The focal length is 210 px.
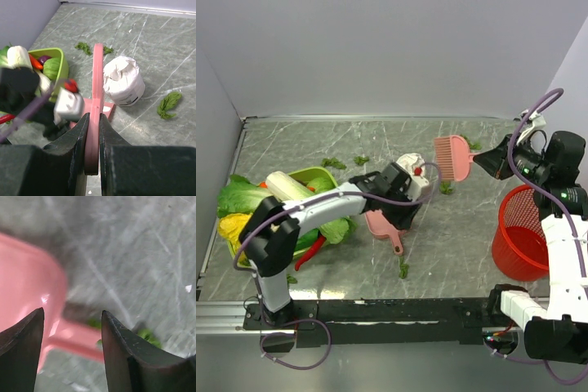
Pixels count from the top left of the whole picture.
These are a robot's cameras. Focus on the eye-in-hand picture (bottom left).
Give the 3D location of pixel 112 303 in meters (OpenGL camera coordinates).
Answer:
(0.016, -0.010, -0.238)

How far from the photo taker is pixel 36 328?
4.89 inches

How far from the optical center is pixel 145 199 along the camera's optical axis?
0.701 ft

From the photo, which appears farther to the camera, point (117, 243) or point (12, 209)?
point (117, 243)

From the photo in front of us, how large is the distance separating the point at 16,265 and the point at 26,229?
35 mm

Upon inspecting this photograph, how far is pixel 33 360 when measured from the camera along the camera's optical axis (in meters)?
0.116

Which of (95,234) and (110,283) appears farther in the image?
(110,283)

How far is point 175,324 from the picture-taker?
10.62 inches

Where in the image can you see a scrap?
(147, 333)

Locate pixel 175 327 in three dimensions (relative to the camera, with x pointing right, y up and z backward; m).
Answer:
(0.096, -0.041, -0.271)

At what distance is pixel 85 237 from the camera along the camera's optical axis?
20.9 centimetres

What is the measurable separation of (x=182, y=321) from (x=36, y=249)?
0.193 meters

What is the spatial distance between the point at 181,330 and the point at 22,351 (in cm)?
23.1

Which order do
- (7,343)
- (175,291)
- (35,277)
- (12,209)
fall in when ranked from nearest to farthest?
(7,343)
(12,209)
(35,277)
(175,291)

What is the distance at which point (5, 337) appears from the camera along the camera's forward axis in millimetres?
90

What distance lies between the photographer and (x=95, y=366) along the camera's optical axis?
0.845 feet

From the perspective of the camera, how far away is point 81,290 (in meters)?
0.224

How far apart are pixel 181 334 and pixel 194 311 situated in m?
0.033
